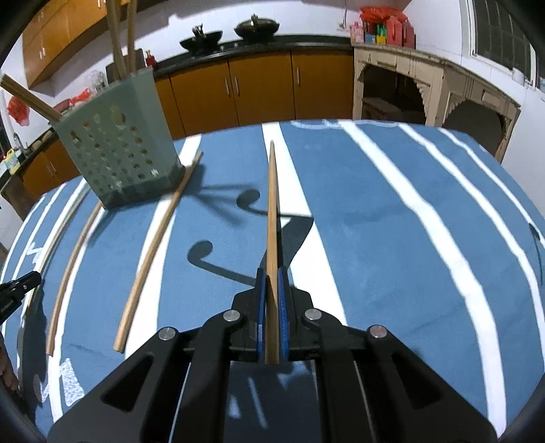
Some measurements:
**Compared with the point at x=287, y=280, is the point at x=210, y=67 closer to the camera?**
no

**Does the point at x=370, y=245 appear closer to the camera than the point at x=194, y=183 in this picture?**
yes

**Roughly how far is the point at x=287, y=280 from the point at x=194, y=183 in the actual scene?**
0.179 meters

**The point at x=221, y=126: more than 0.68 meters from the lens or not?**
yes

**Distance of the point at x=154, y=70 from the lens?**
1.224 meters

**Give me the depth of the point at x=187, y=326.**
0.123 meters

